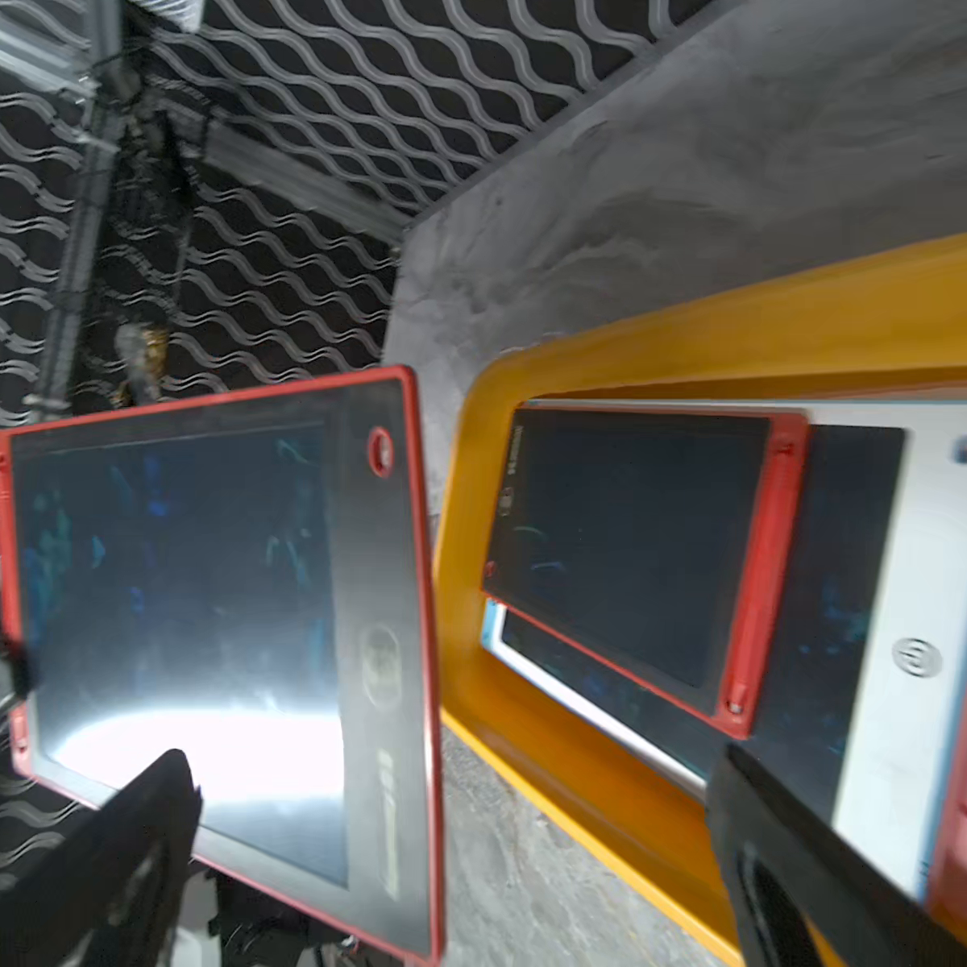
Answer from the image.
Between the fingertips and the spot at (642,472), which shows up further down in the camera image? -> the fingertips
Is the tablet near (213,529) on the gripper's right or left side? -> left
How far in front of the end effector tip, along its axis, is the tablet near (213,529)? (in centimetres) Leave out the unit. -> 9.3
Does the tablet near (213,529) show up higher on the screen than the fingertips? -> yes
